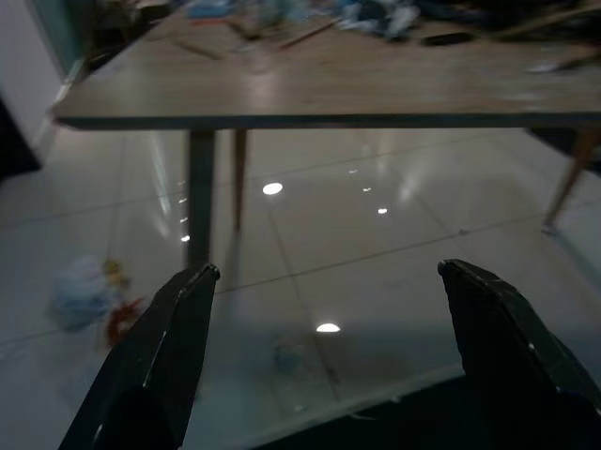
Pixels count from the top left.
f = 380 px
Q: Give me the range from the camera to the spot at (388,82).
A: 0.486m
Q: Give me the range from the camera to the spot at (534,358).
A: 0.069m
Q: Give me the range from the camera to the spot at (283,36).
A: 0.651m
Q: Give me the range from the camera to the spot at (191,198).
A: 0.567m
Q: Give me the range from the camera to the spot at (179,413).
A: 0.077m
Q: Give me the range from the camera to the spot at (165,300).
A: 0.084m
